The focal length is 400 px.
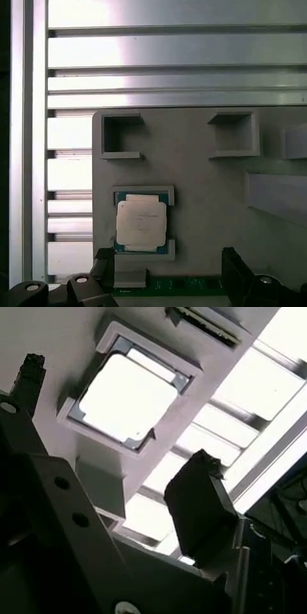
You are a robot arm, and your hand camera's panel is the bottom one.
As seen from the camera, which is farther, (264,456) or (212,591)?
(264,456)

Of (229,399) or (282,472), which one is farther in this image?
(282,472)

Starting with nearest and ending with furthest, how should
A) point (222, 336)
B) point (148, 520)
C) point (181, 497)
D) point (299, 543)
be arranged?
point (181, 497) → point (222, 336) → point (148, 520) → point (299, 543)

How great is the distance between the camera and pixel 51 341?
0.21 meters

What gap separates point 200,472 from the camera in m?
0.15

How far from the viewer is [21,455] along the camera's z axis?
0.09 m

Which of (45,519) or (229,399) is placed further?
(229,399)

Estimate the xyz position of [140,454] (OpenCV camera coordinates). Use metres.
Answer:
(-0.008, -0.004, 0.239)

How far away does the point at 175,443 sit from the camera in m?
0.25

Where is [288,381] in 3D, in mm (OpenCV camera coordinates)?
(78, -46, 247)

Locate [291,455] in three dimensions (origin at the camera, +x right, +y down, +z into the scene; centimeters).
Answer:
(8.9, -0.3, 27.9)

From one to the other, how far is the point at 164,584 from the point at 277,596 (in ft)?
0.09

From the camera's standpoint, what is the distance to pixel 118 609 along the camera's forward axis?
6.5 cm

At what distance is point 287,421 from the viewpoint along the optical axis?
0.26 metres

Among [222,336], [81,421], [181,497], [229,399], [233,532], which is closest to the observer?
[233,532]

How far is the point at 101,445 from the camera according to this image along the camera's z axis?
24.8cm

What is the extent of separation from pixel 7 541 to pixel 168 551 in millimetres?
239

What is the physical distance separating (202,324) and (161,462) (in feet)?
0.34

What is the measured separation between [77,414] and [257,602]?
0.518ft

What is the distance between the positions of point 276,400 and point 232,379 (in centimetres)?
3.2

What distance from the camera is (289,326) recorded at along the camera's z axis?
9.00 inches

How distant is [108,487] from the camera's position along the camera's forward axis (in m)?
0.25

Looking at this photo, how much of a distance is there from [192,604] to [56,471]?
0.132 ft
